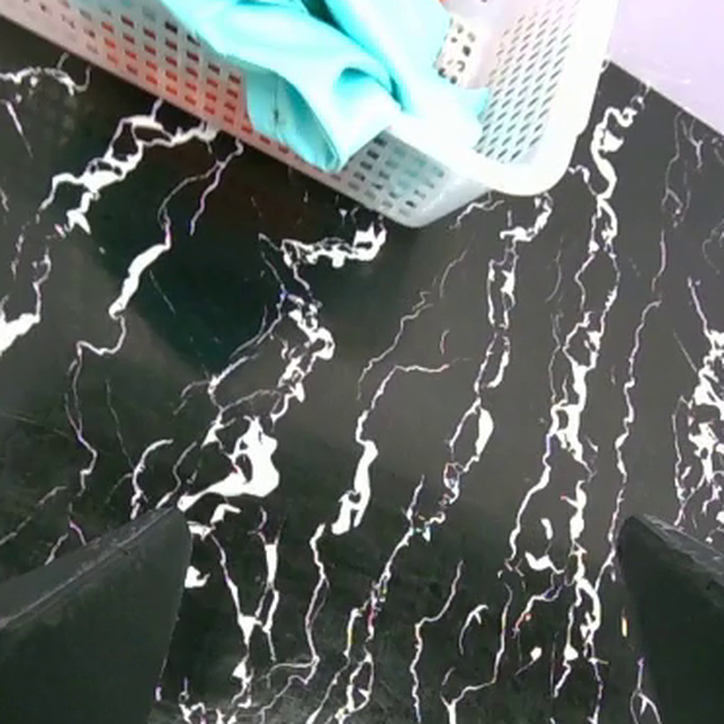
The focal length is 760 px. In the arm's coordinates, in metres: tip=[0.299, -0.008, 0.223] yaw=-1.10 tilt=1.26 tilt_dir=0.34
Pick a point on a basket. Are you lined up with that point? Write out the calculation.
Basket: at (534, 18)
Where the gripper would land if it went straight down: (221, 637)
Offset right in the image ≈ 0.145 m
Offset up in the image ≈ 0.380 m
Image right, in the arm's axes = (cos(yaw), sin(yaw)) = (cos(-1.10), sin(-1.10)) = (0.454, -0.891)
Image up, in the arm's axes = (-sin(yaw), cos(yaw)) = (0.891, 0.454)
Move = offset right × image right + offset up × image up = 0.145 × (0.454, -0.891) + 0.380 × (0.891, 0.454) = (0.404, 0.043) m
Goal = tip + move = (0.299, -0.008) + (0.404, 0.043) = (0.703, 0.035) m
Distance to move = √(0.404² + 0.043²) = 0.406 m
Lined up (within 0.02 m)? 0.406 ≥ 0.02, so no
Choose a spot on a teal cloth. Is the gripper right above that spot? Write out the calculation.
Teal cloth: at (335, 41)
Where the gripper would land if it went straight down: (221, 637)
Offset right in the image ≈ 0.000 m
Offset up in the image ≈ 0.214 m
Image right, in the arm's axes = (cos(yaw), sin(yaw)) = (cos(-1.10), sin(-1.10)) = (0.454, -0.891)
Image up, in the arm's axes = (-sin(yaw), cos(yaw)) = (0.891, 0.454)
Move = offset right × image right + offset up × image up = 0.000 × (0.454, -0.891) + 0.214 × (0.891, 0.454) = (0.191, 0.097) m
Goal = tip + move = (0.299, -0.008) + (0.191, 0.097) = (0.490, 0.089) m
Distance to move = √(0.191² + 0.097²) = 0.214 m
Lined up (within 0.02 m)? 0.214 ≥ 0.02, so no
